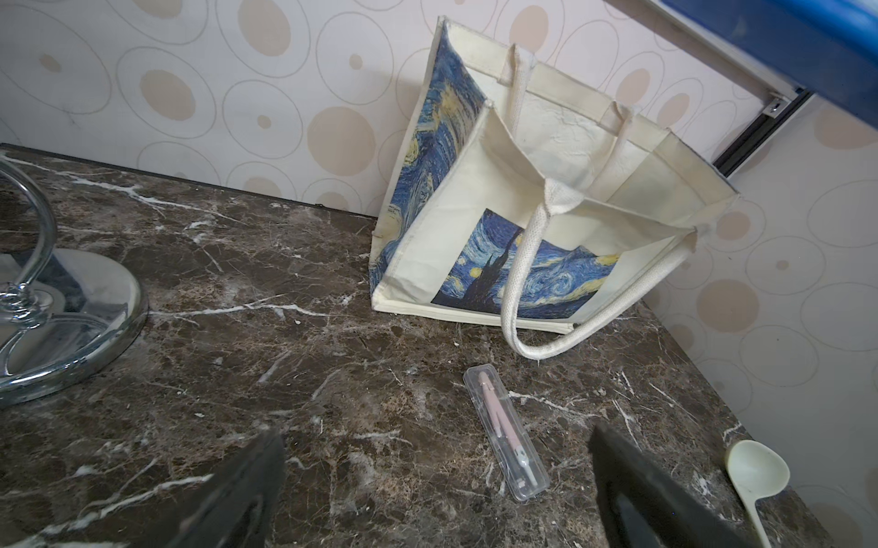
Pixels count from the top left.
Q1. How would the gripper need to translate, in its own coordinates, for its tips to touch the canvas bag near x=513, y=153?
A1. 5.9 centimeters right / 5.9 centimeters up / 18.1 centimeters forward

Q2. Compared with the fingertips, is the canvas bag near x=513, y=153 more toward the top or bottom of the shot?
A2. top

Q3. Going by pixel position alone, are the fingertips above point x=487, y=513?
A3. yes

